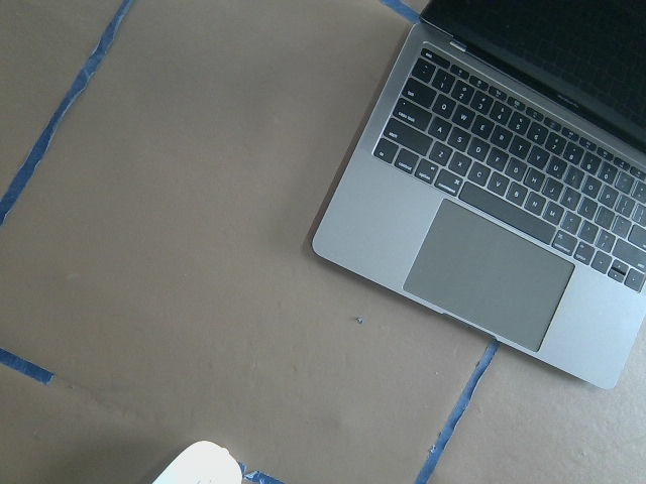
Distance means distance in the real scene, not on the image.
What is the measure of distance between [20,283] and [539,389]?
1.435 ft

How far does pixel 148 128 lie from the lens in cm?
36.5

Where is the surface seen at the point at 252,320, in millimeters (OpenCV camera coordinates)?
(-57, 61, 379)

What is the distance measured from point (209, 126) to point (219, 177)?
4.1 cm

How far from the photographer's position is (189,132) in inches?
14.56

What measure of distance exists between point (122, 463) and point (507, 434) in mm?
322

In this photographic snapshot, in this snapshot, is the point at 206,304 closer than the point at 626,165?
Yes

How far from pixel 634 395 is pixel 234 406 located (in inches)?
14.36

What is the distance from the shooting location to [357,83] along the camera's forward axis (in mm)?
390

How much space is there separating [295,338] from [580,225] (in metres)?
0.272

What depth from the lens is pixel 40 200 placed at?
35.3cm

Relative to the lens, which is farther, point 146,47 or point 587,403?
point 587,403

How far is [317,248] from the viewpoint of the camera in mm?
382

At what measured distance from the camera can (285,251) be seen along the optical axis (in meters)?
0.382

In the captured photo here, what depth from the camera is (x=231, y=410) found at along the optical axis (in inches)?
14.84

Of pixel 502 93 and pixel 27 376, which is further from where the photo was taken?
pixel 502 93

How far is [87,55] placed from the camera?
0.357 m

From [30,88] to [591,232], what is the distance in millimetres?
477

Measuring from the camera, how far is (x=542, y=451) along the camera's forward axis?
1.379 ft

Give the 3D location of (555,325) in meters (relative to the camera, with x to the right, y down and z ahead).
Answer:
(0.205, 0.071, 0.415)

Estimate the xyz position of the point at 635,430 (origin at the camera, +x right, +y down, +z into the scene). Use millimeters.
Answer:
(290, 173, 434)
